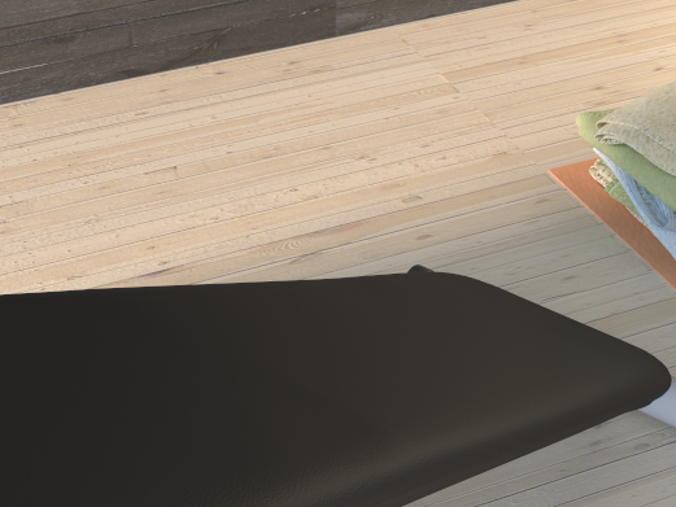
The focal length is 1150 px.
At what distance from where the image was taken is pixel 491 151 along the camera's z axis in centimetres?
211

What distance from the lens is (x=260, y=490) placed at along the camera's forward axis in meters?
0.70

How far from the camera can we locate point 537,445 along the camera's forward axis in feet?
3.45

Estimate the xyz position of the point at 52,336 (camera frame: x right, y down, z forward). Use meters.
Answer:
(-0.21, 0.06, 0.84)

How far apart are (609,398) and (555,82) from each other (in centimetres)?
119

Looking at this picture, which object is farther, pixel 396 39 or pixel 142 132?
pixel 396 39

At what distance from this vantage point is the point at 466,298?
146cm

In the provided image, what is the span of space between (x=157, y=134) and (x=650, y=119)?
0.89m

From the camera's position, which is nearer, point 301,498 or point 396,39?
point 301,498

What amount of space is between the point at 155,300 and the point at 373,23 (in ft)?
5.24

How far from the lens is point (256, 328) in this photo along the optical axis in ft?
3.38

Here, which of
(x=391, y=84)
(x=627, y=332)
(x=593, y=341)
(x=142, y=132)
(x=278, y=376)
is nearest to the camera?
(x=278, y=376)

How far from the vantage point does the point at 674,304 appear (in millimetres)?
1771

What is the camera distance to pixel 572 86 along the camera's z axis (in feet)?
7.55

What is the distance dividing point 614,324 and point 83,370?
110cm

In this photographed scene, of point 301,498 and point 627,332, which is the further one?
point 627,332

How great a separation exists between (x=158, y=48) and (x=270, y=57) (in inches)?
9.4

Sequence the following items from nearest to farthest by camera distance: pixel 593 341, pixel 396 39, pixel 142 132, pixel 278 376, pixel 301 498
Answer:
pixel 301 498 → pixel 278 376 → pixel 593 341 → pixel 142 132 → pixel 396 39

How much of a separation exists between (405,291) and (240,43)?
3.74 feet

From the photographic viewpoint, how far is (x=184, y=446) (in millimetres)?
727

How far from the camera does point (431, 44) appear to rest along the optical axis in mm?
2444

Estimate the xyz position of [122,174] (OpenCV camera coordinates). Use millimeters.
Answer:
(-387, -142, 2043)

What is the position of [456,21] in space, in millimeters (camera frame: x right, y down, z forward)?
(259, -511, 2532)
